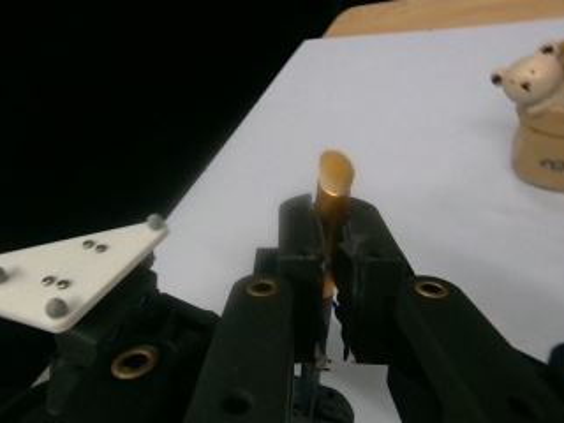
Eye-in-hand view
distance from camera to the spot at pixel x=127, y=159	79.8 cm
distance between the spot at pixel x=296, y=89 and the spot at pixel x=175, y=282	28.9 cm
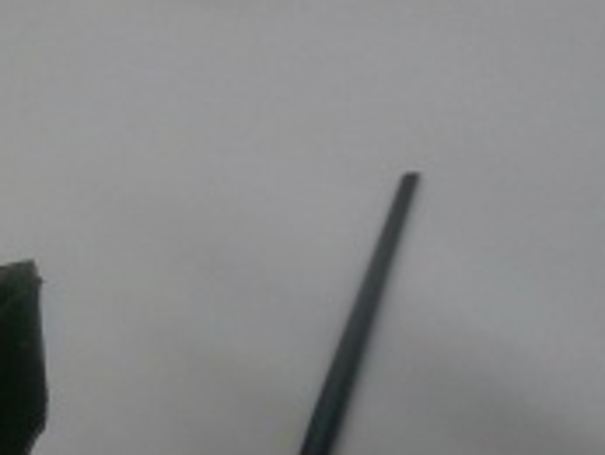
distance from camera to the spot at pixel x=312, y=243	24.5 cm
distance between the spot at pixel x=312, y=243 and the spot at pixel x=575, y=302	8.2 cm
